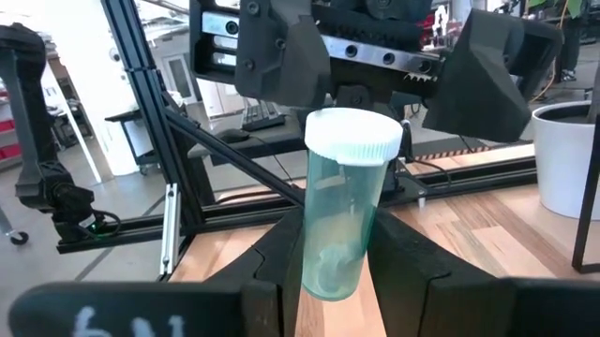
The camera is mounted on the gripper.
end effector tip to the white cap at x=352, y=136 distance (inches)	1.6
